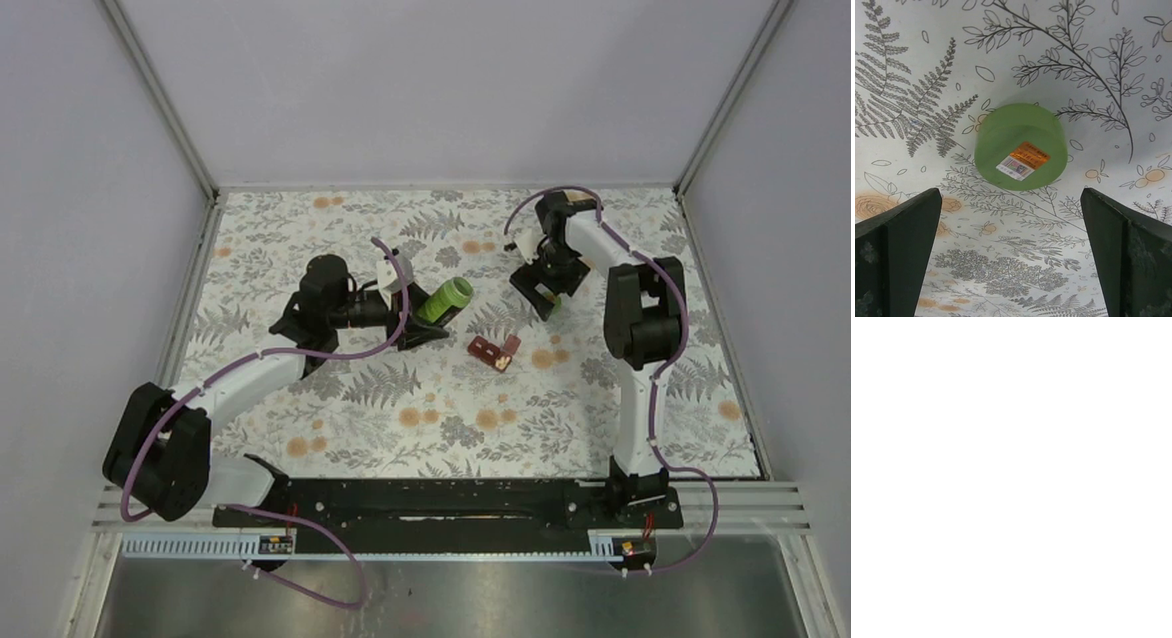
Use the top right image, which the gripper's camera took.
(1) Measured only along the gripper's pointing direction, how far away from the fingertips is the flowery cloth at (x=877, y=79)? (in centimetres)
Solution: 2.9
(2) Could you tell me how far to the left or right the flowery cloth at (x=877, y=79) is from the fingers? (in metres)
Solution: left by 0.063
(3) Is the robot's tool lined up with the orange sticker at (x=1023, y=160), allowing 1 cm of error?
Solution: No.
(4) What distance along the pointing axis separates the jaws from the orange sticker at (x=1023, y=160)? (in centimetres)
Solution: 0.6
